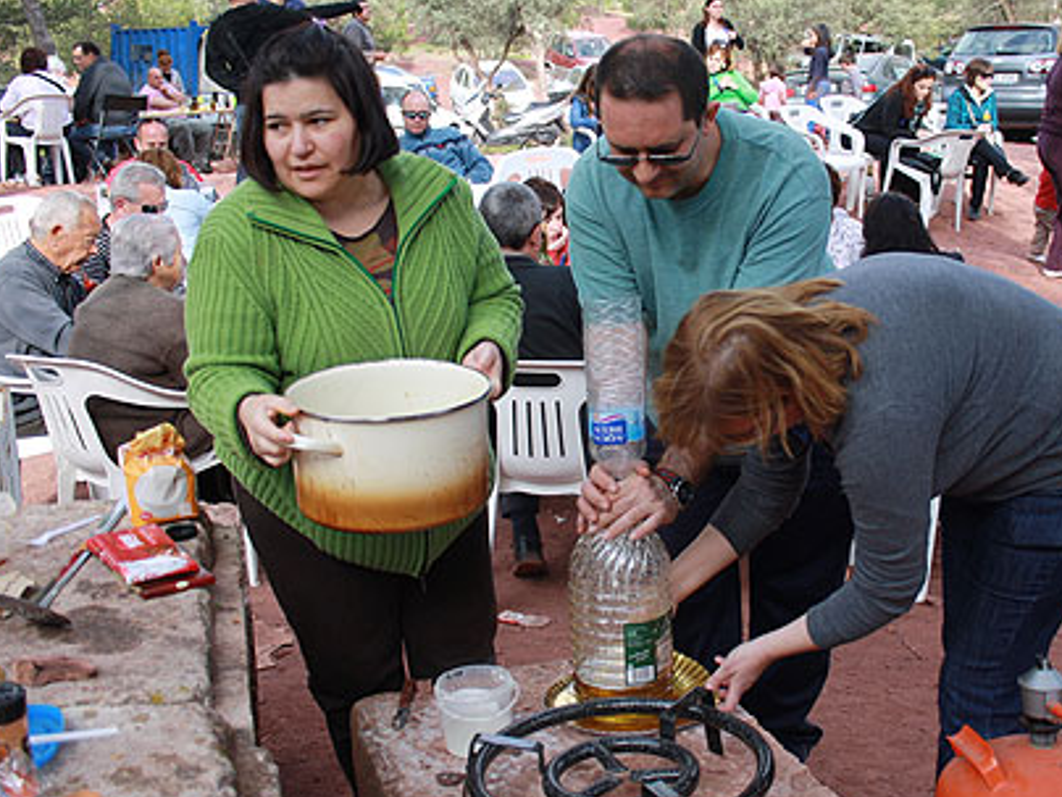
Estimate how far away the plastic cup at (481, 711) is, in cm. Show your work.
Edges: (463, 667), (463, 759)
True span ≈ 16.1 cm
Apparent span = 759 − 667 = 92 px
Focal length ≈ 1210 px
Distance = focal length × true span / apparent span = 1210 × 16.1 / 92 = 211.8 cm
